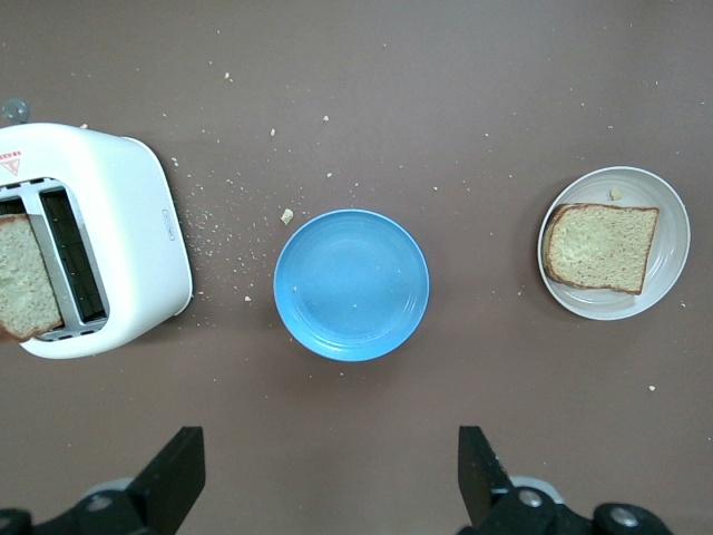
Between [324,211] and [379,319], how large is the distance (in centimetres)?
15.9

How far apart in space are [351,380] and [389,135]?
0.329 meters

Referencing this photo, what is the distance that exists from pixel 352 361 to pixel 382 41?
401 millimetres

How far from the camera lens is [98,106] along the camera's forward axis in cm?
52.8

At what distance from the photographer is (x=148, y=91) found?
52.6 cm

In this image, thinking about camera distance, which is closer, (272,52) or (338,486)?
(272,52)

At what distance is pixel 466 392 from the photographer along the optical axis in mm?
600

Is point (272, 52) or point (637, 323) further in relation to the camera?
point (637, 323)

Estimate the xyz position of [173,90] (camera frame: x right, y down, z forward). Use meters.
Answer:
(-0.230, -0.223, 0.527)

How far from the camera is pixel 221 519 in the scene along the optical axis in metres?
0.627

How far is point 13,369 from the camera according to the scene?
58.3cm

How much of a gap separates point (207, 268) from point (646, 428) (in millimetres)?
653

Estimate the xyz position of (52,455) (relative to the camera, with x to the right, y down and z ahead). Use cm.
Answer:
(-43.5, 25.9, 60.5)

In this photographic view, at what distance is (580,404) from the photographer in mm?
605

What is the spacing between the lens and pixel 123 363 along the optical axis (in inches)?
23.03

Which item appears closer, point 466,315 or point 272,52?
point 272,52

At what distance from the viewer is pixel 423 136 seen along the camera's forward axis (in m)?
0.542
